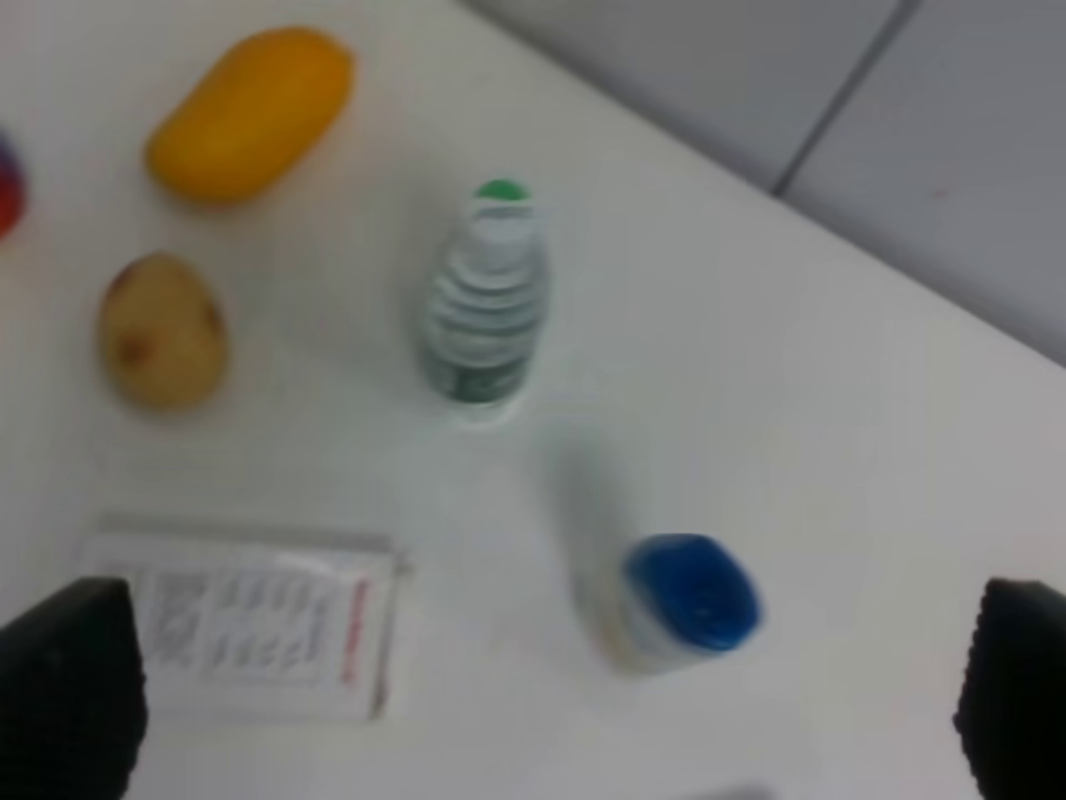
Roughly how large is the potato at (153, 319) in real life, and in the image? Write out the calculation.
Actual size ≈ 7.4 cm
Endpoints: (127, 267), (196, 404)
Apparent size = √((196 − 127)² + (404 − 267)²) = 153 px
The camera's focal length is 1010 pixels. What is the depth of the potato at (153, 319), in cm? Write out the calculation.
Distance = focal length × actual size ÷ apparent size = 1010 × 7.4 ÷ 153 = 48.8 cm
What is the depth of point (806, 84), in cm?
54.3
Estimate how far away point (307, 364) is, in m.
0.548
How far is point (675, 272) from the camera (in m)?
0.587
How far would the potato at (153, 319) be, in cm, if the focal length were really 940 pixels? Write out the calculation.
Distance = focal length × actual size ÷ apparent size = 940 × 7.4 ÷ 153 = 45.5 cm
